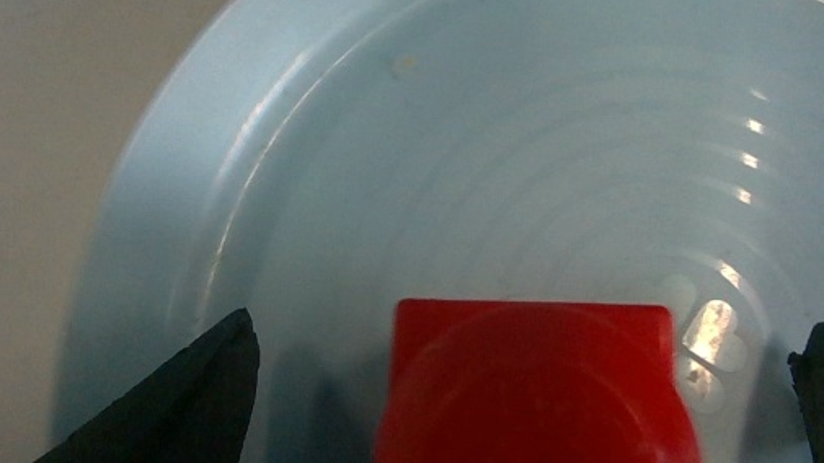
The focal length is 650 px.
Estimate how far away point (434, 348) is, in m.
0.07
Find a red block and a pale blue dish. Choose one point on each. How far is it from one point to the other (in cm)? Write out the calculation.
Red block: pixel (537, 432), depth ≈ 6.6 cm
Pale blue dish: pixel (230, 160), depth ≈ 11.5 cm
Difference in the image plane ≈ 5.7 cm
Depth difference = 11.5 - 6.6 = 4.9 cm
Straight-line distance = √(difference in the image plane² + depth difference²) = √(5.7² + 4.9²) = 7.5 cm
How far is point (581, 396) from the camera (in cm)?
6.7
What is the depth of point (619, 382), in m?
0.07
